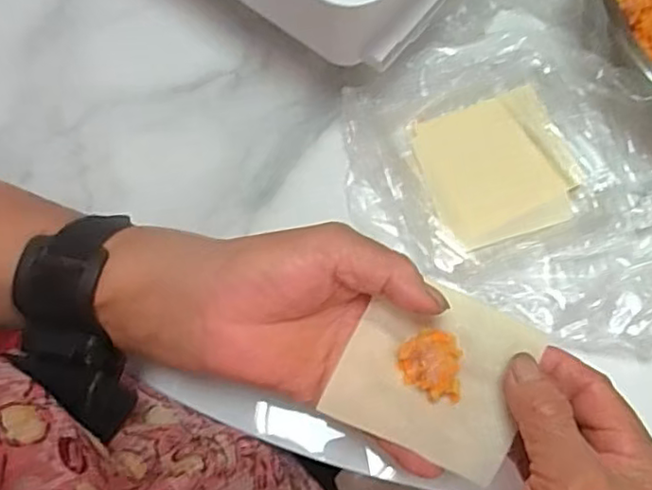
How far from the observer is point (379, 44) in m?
0.36

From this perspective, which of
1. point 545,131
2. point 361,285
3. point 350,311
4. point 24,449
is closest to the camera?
point 24,449

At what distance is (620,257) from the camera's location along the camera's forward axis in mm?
360

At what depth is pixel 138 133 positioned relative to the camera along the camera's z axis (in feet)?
1.36

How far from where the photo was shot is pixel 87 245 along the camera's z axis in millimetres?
289

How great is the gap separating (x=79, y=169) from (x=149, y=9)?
12.7 cm

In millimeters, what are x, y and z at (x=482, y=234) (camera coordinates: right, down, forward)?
(98, -7, 379)

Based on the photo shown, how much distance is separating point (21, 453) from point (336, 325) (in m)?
0.13

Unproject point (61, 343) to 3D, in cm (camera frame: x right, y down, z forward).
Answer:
(-11.6, 4.4, 29.4)

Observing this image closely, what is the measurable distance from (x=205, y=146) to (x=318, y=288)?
0.18 m

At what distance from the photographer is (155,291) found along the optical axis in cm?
27.8

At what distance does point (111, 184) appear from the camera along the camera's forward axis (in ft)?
1.32

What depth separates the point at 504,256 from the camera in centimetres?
37.8

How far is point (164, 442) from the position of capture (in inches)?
11.79

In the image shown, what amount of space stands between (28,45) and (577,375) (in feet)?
1.33

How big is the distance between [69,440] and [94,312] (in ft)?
0.22

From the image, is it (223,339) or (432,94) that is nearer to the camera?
(223,339)

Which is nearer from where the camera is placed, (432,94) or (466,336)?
(466,336)

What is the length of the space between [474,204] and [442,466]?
17.6 cm

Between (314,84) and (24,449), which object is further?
(314,84)

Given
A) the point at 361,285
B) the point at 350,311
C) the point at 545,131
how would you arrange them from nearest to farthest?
1. the point at 361,285
2. the point at 350,311
3. the point at 545,131

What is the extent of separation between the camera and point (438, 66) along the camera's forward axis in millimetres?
403

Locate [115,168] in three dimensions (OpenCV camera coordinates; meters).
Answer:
(-0.129, -0.048, 0.405)
